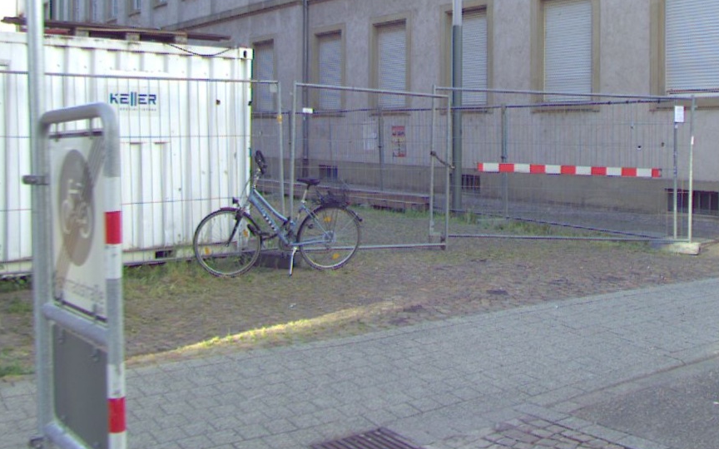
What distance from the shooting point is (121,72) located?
332 inches

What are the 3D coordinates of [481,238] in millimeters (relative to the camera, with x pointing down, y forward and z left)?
(166, 10988, -1632)

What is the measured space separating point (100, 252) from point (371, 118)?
9.08 metres

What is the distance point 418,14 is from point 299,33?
5.21 metres

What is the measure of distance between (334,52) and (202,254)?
13738 millimetres

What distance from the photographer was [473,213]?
545 inches

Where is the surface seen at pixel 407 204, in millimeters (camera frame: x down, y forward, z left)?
(-371, 14720, -855)

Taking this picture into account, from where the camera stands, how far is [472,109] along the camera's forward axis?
17.7m

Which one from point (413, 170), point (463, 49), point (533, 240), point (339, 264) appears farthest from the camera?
point (413, 170)

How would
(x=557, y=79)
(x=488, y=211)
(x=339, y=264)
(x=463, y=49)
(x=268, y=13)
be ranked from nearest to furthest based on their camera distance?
(x=339, y=264) → (x=488, y=211) → (x=557, y=79) → (x=463, y=49) → (x=268, y=13)

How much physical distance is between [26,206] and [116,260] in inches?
228

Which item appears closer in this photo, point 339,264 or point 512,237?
point 339,264

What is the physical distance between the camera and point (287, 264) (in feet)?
29.5

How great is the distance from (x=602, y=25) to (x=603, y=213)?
131 inches

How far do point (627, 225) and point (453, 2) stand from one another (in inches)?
286

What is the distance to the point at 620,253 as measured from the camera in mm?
9936

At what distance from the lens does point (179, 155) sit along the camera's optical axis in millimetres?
8953

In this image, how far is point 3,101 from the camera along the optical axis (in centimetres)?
776

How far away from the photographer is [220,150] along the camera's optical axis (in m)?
9.27

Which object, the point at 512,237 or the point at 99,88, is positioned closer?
the point at 99,88

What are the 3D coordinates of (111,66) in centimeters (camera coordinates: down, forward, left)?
(-156, 835, 255)

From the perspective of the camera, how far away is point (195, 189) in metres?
9.07
